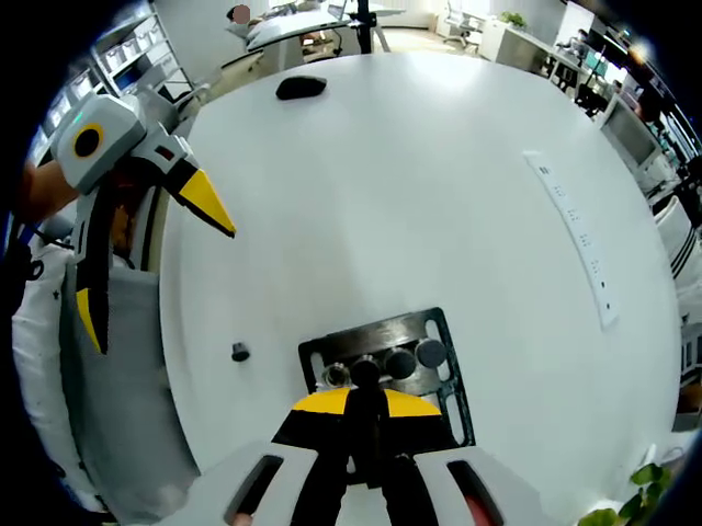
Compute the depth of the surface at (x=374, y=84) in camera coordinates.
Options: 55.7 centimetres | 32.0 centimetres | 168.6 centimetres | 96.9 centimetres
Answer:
32.0 centimetres
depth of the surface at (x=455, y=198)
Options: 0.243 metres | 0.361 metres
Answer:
0.243 metres
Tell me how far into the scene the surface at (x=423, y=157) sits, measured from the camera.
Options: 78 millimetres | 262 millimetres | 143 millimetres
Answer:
262 millimetres
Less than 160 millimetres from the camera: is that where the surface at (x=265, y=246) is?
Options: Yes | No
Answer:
No
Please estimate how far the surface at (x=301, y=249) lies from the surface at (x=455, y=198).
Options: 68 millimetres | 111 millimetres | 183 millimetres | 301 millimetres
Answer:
183 millimetres
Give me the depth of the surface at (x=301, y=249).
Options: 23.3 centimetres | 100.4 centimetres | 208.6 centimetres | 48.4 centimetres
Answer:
23.3 centimetres
